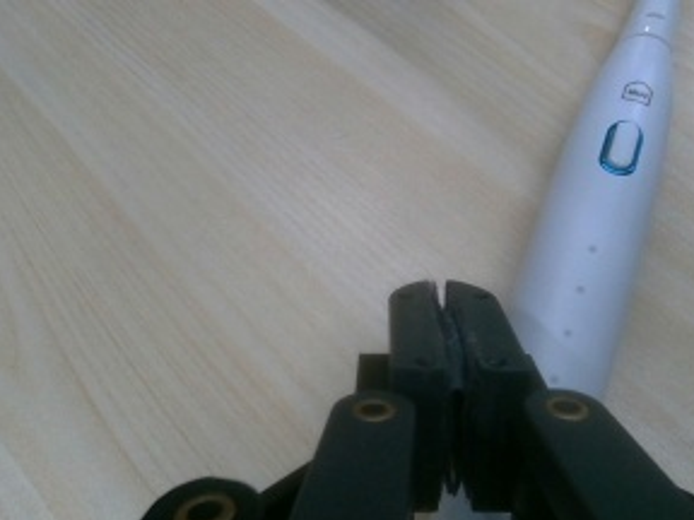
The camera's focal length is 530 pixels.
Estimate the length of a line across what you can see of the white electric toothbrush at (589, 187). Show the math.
Physical size: about 2.5 cm
Endpoints: (554, 178), (651, 203)
Apparent size = sqrt((651 - 554)^2 + (203 - 178)^2) = 100 px
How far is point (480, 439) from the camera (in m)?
0.075
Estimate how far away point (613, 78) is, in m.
0.148
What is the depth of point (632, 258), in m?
0.128
